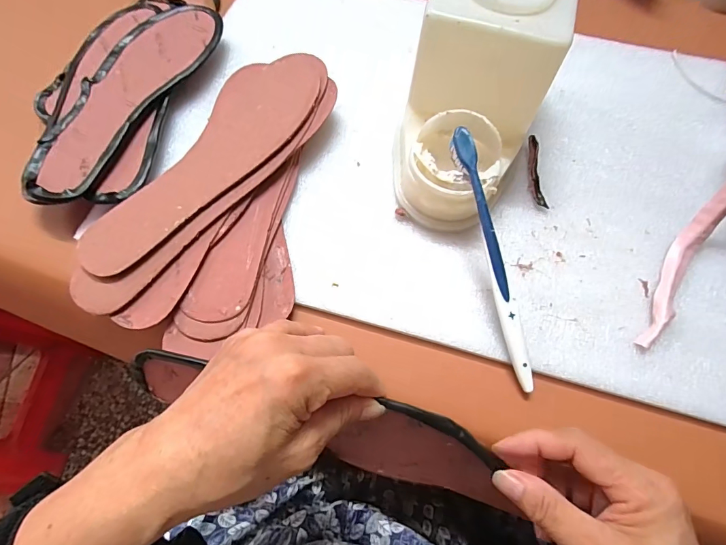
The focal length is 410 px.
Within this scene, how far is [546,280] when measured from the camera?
1.012 feet

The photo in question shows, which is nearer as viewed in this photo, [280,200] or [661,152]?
[280,200]

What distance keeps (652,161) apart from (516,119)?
0.151m

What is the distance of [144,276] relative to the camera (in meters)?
0.281

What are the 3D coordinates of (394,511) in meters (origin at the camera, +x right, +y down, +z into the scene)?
(0.033, 0.255, 0.436)

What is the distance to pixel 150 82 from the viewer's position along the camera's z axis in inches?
13.81

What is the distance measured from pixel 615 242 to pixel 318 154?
25.2 cm

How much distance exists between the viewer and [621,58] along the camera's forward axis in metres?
0.411

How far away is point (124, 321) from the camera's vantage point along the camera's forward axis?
273 millimetres

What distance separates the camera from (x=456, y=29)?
0.269m

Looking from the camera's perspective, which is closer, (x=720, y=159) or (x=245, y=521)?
(x=245, y=521)

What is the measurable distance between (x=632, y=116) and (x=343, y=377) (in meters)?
0.376

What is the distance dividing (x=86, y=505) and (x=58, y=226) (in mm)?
241

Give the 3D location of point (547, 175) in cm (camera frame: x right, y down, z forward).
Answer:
(15.7, -8.2, 34.8)

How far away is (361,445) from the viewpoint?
10.14 inches

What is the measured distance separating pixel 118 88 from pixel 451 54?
0.275m

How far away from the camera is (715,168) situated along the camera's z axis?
1.169 ft

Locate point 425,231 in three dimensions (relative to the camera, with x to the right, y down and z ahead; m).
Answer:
(0.049, -0.032, 0.323)

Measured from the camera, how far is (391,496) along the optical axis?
440mm

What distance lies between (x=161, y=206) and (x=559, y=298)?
11.82 inches

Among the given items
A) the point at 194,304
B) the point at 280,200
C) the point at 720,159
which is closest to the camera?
the point at 194,304

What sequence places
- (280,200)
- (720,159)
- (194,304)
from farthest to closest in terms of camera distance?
(720,159) > (280,200) > (194,304)

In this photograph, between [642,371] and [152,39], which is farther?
[152,39]
